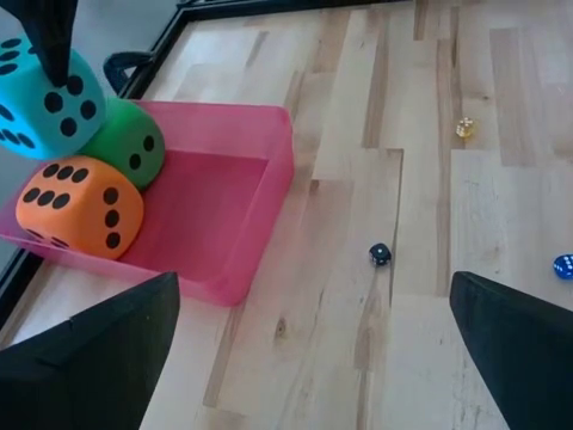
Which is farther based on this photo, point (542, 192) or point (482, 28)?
point (482, 28)

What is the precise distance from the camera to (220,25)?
0.609 metres

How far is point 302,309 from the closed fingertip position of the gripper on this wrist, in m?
0.216

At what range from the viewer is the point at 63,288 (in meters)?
0.382

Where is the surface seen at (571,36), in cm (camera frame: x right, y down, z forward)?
(31.7, -19.9, 43.1)

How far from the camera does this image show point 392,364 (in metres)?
0.279

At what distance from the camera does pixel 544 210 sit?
32.1 centimetres

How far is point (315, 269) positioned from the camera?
335mm

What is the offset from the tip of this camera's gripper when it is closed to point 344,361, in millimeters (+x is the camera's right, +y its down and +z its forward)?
(34, 89, 178)

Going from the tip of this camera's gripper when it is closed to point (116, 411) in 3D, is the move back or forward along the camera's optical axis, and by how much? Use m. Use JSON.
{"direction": "back", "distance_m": 0.036}

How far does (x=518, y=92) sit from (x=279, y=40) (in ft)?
1.036

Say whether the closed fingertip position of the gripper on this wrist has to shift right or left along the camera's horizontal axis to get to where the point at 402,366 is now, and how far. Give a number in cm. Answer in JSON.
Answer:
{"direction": "right", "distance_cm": 7.5}

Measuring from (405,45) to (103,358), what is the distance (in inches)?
20.14

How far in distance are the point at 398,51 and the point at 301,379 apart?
0.398 metres

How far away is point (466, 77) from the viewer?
1.409 feet

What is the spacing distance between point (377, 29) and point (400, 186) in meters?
0.268

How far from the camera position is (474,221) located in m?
0.330

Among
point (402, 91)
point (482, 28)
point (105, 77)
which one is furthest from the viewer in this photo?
point (105, 77)

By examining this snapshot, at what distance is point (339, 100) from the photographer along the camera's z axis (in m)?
0.452

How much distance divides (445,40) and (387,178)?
22.6 cm

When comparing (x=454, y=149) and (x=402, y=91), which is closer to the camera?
(x=454, y=149)

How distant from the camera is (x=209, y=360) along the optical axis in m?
0.310

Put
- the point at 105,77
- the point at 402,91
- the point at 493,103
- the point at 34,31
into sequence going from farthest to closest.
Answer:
the point at 105,77 → the point at 402,91 → the point at 493,103 → the point at 34,31

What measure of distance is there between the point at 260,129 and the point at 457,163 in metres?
0.194

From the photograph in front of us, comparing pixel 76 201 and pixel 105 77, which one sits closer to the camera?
pixel 76 201

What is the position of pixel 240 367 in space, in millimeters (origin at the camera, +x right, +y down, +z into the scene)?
(-36, 120, 302)

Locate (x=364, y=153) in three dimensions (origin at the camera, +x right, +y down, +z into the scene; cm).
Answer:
(8.0, -6.3, 39.8)
